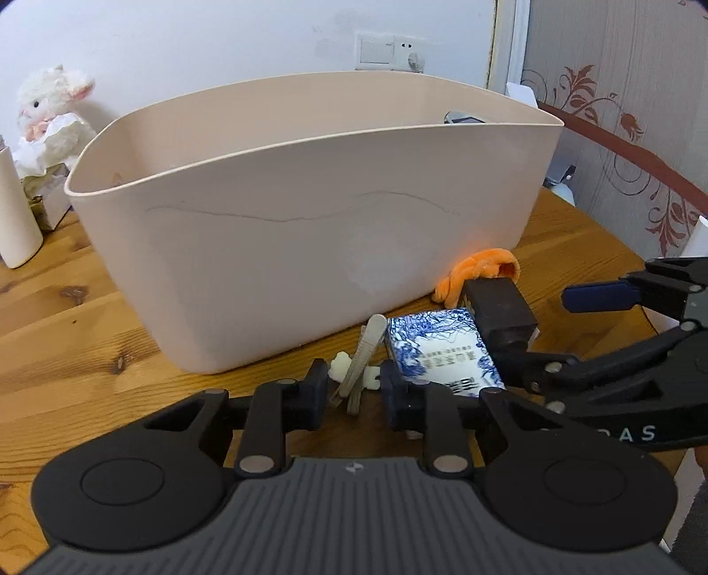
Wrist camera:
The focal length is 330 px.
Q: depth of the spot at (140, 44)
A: About 352 mm.
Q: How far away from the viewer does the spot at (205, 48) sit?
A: About 419 mm.
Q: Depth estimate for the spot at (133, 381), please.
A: About 159 mm.
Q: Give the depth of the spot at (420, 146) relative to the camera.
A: About 117 mm.
